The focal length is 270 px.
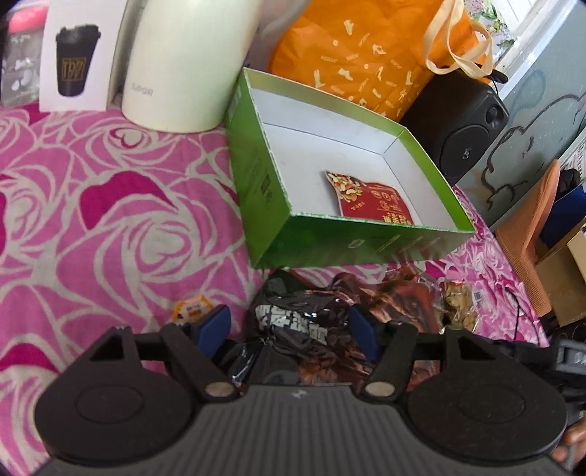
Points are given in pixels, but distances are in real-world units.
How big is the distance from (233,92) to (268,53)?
96 mm

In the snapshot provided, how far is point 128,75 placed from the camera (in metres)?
0.199

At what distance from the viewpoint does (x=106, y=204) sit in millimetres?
159

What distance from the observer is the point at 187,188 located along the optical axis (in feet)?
0.679

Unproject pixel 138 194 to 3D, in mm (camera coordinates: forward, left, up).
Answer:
(179, 124, 37)

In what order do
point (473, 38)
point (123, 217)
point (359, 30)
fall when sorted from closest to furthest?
point (123, 217), point (359, 30), point (473, 38)

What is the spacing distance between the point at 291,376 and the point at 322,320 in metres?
0.038

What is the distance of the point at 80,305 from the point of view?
115mm

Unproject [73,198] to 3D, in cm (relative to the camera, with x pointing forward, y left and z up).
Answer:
(14.6, 16.7, 3.3)

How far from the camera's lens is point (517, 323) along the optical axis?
383mm

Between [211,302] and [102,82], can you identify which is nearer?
[211,302]

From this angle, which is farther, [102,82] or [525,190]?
[525,190]

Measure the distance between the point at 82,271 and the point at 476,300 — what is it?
1.101 ft

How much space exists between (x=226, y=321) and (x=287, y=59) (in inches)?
11.42

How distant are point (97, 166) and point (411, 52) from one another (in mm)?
416

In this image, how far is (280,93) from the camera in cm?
28.8

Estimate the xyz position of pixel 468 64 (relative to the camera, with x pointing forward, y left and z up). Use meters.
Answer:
(0.265, -0.232, 0.248)

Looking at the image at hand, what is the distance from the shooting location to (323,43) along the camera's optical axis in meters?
0.262

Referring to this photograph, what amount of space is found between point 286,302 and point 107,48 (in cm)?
29.2

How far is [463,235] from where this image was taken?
0.934 feet

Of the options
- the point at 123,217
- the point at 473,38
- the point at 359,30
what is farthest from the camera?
the point at 473,38

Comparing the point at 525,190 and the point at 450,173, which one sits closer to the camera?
the point at 450,173

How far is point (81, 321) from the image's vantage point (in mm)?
111
